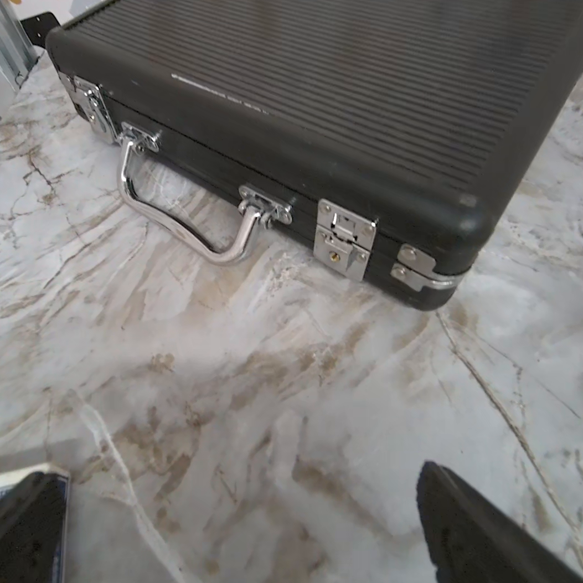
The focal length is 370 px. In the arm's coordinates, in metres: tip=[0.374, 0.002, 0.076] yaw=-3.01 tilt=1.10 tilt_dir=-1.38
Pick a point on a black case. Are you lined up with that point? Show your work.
Black case: at (359, 77)
Where the gripper would land if lowered vertically: (262, 518)
Gap right in the image ≈ 0.062 m
Gap up in the image ≈ 0.170 m
Image right, in the arm's axes = (cos(yaw), sin(yaw)) = (cos(-3.01), sin(-3.01)) = (-0.991, -0.131)
Image up, in the arm's axes = (-sin(yaw), cos(yaw)) = (0.131, -0.991)
Move = gap right × image right + gap up × image up = 0.062 × (-0.991, -0.131) + 0.170 × (0.131, -0.991) = (-0.039, -0.177) m
Target = tip + move = (0.374, 0.002) + (-0.039, -0.177) = (0.335, -0.175) m
Distance to move = √((-0.039)² + (-0.177)²) = 0.181 m
Lined up (within 0.02 m)? 0.181 ≥ 0.02, so no
